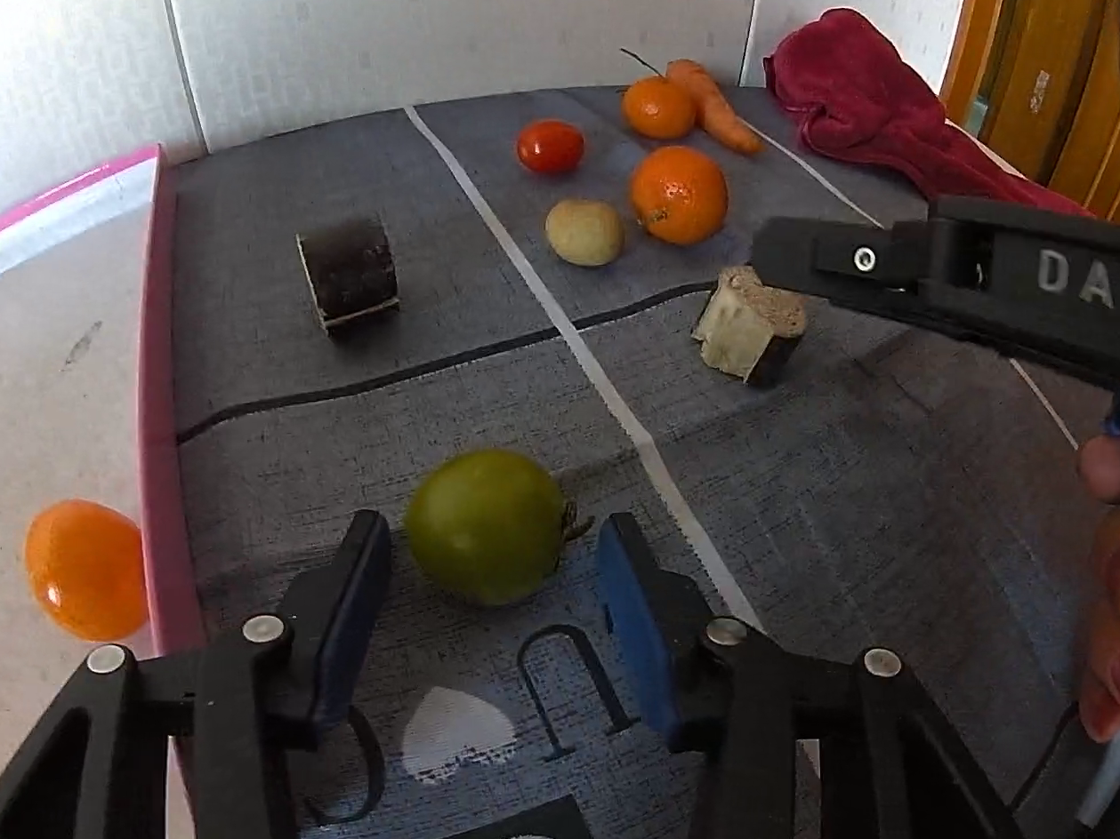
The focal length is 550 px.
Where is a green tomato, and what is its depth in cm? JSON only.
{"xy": [484, 526], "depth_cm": 10.0}
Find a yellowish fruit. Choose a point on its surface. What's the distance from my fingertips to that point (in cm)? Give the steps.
Where the fingertips would meet: at (490, 521), depth ≈ 13.1 cm
Yellowish fruit: at (584, 233), depth ≈ 18.3 cm
Ahead = object depth − fingertip depth = 18.3 − 13.1 = 5.2 cm
Right of the fingertips ≈ 3.2 cm
Down from the fingertips ≈ -8.5 cm
Straight-line distance = √(ahead² + right² + down²) = √(5.2² + 3.2² + (-8.5)²) = 10.5 cm
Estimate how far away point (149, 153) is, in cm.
22.5
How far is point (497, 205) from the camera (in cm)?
22.3
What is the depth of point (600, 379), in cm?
16.0
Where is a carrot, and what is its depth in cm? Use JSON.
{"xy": [715, 104], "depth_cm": 27.0}
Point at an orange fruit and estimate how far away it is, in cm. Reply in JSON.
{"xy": [85, 568], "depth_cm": 8.9}
